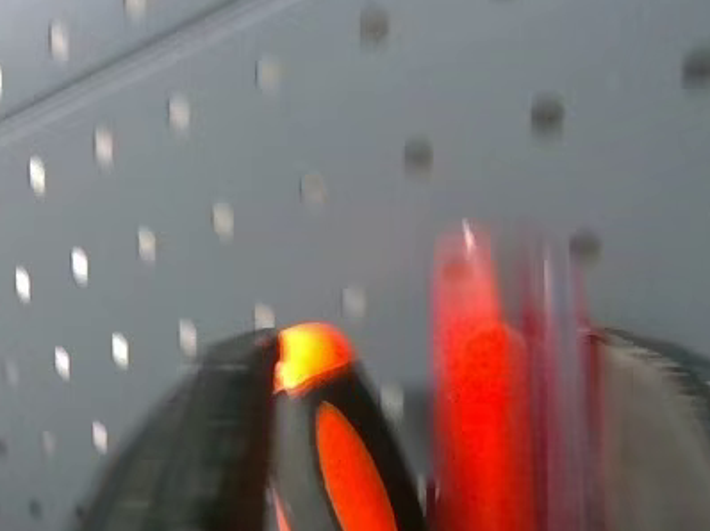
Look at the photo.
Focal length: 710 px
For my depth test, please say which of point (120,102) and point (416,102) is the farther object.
point (120,102)
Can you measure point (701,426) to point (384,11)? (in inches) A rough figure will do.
4
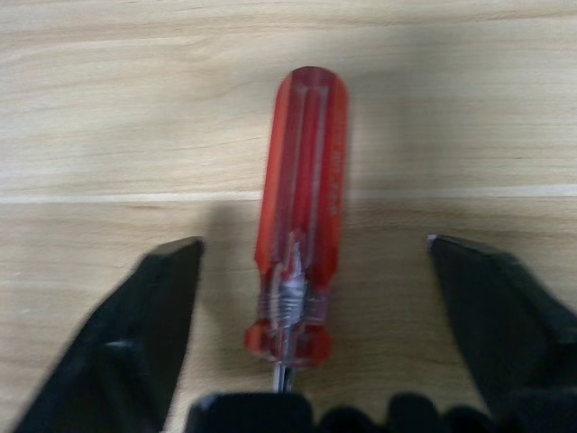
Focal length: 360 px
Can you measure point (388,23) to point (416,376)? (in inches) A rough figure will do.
5
